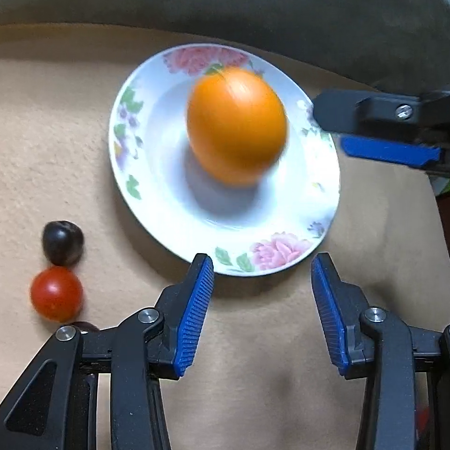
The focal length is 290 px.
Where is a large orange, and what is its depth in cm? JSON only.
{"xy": [236, 125], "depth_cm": 14.6}
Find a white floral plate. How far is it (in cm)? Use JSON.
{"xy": [157, 166], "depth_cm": 17.6}
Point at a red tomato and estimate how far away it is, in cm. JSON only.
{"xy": [56, 293], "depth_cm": 10.8}
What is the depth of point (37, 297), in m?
0.103
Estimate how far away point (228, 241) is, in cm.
17.8
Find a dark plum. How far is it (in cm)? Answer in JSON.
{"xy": [62, 243], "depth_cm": 12.2}
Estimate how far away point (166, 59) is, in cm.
18.6
